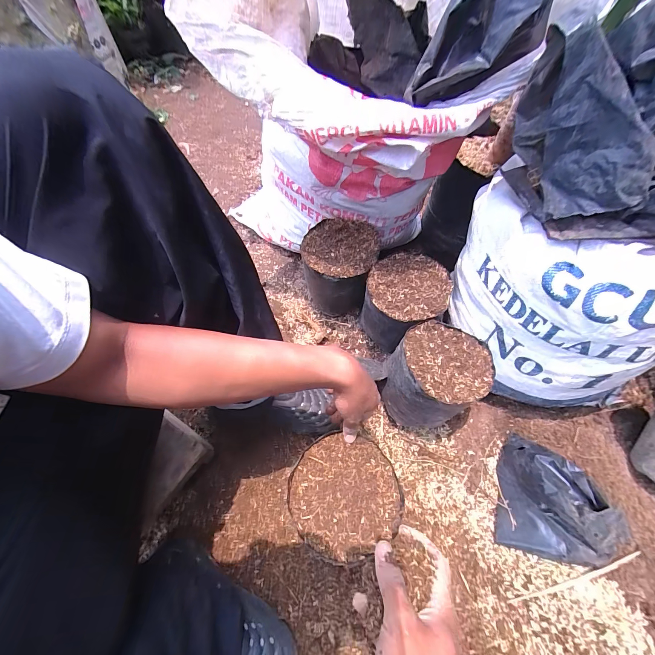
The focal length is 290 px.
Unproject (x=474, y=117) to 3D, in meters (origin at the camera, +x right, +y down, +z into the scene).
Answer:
(0.195, -0.279, 0.383)

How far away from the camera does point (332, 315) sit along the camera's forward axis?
0.702 metres

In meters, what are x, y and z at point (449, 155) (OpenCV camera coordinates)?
(0.212, -0.301, 0.504)

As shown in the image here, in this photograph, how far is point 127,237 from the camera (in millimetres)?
249

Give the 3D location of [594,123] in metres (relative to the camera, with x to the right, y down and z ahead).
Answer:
(0.288, -0.220, 0.311)

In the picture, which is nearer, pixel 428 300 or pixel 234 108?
pixel 428 300

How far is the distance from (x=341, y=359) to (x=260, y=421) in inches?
12.40

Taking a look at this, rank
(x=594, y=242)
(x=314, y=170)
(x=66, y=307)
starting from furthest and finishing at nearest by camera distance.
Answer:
(x=314, y=170) > (x=594, y=242) > (x=66, y=307)

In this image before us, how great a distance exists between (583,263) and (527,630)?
1.762 feet

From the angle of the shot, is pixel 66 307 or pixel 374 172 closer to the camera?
pixel 66 307

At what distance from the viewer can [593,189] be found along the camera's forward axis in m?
0.346

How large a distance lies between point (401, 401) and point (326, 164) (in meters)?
0.443

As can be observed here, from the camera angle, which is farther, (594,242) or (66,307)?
(594,242)

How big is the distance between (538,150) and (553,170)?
0.182ft

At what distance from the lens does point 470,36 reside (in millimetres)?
365

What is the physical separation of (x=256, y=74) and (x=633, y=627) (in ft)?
2.988

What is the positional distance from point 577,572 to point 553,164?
1.884 feet

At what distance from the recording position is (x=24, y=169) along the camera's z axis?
8.31 inches

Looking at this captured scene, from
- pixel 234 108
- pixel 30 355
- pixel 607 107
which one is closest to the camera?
pixel 30 355

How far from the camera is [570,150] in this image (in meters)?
0.334

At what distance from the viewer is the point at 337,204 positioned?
0.588 metres

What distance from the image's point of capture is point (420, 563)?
272mm

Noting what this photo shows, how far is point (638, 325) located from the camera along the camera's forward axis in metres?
0.365
